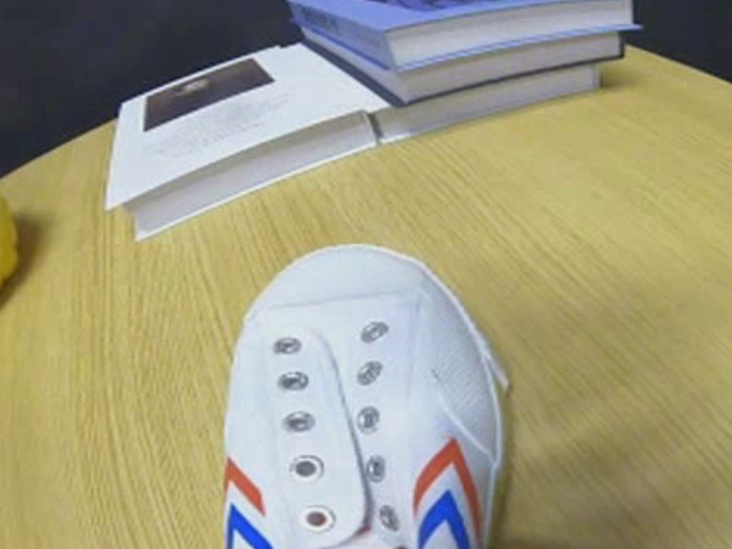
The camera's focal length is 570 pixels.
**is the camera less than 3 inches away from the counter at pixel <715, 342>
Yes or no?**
no

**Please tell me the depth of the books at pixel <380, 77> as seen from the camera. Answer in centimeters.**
The depth is 31 centimeters.

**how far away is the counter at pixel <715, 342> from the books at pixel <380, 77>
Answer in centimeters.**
It's about 24 centimeters.

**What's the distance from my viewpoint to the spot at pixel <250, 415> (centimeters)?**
It's roughly 15 centimeters from the lens.

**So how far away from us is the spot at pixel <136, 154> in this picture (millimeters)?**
It's about 368 millimeters away.

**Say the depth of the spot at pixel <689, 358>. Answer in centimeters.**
I'd estimate 19 centimeters.

